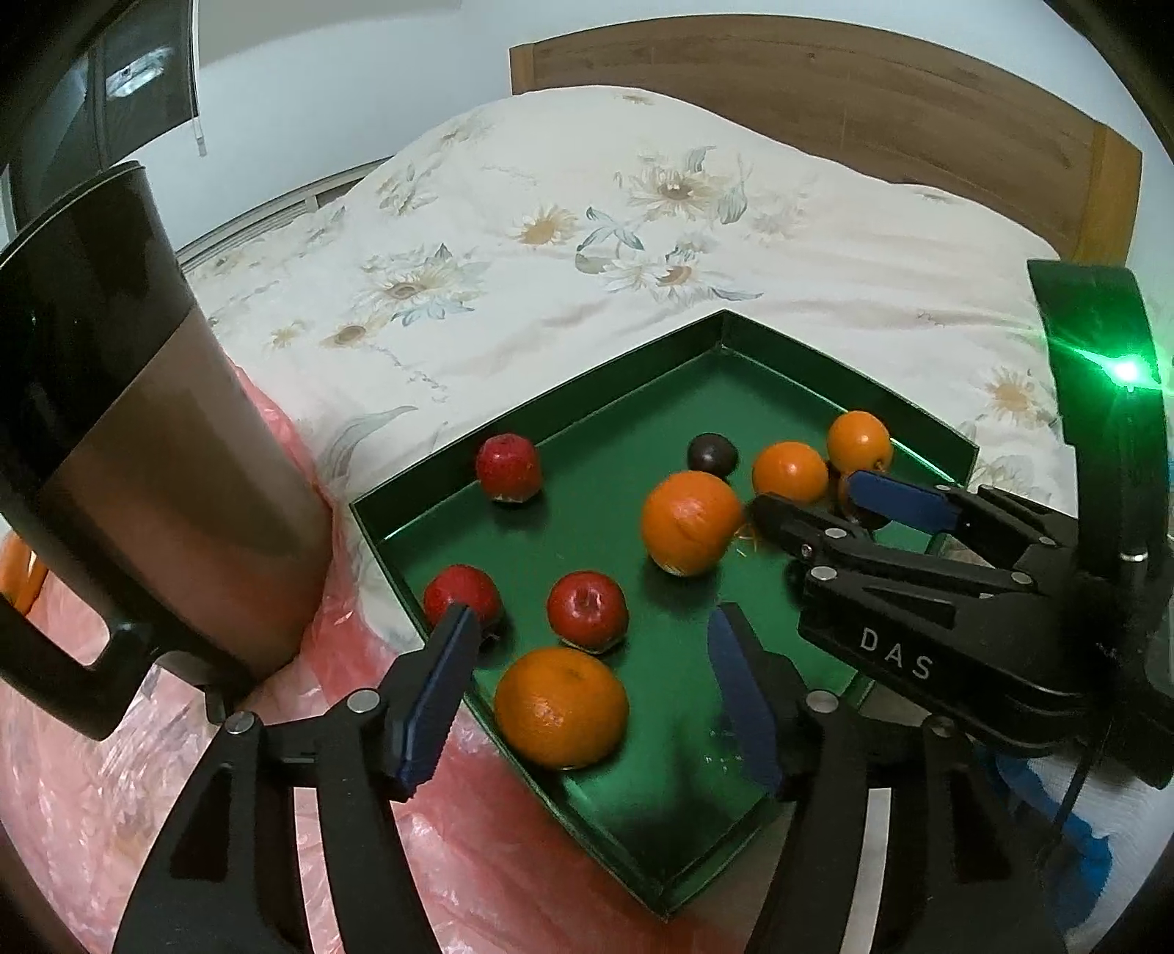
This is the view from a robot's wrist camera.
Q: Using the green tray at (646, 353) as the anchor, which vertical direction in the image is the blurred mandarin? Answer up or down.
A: down
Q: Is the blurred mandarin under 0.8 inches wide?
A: no
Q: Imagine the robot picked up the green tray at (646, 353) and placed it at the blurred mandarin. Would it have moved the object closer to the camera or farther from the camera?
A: closer
